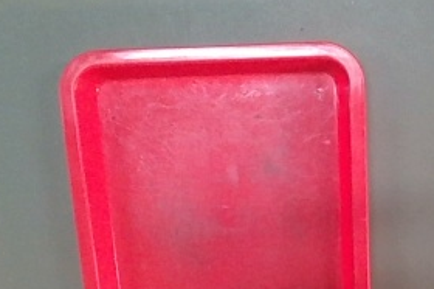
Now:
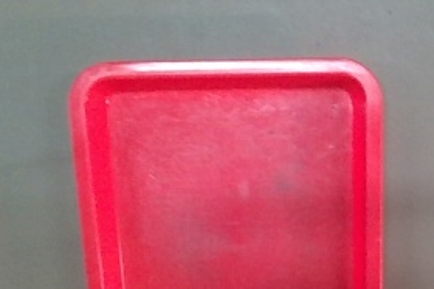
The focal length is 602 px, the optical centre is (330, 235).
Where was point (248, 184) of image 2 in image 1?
[237, 168]
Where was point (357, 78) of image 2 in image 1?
[340, 62]
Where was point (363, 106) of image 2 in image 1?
[347, 89]
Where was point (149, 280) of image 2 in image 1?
[142, 264]
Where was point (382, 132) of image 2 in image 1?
[366, 115]
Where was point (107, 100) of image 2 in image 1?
[97, 88]
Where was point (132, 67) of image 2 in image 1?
[120, 55]
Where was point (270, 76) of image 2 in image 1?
[255, 62]
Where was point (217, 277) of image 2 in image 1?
[209, 260]
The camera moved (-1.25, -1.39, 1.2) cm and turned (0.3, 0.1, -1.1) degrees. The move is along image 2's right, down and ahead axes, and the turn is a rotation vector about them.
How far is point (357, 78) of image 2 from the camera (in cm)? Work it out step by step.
Match in image 1: (340, 62)
Lens distortion: small
With the camera's turn undone = (340, 62) rotated by (-0.3, -0.1, 1.1) degrees = (342, 66)
Disparity in x = 342 - 357 = -15 px
Pixels from centre = 342 - 330 = 12 px
Depth = (focal length * move right - pixels from centre * move ahead) / disparity = (602 * (-1.25) - 12 * 1.2) / (-15) = (-752.5 - 14.4) / (-15) = -766.9 / (-15) = 51.1 cm
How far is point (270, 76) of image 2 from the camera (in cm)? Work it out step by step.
Match in image 1: (255, 62)
Lens distortion: small
With the camera's turn undone = (255, 62) rotated by (-0.3, -0.1, 1.1) degrees = (257, 64)
Disparity in x = 257 - 270 = -13 px
Pixels from centre = 257 - 330 = -73 px
Depth = (focal length * move right - pixels from centre * move ahead) / disparity = (602 * (-1.25) - (-73) * 1.2) / (-13) = (-752.5 - (-87.6)) / (-13) = -664.9 / (-13) = 51.1 cm
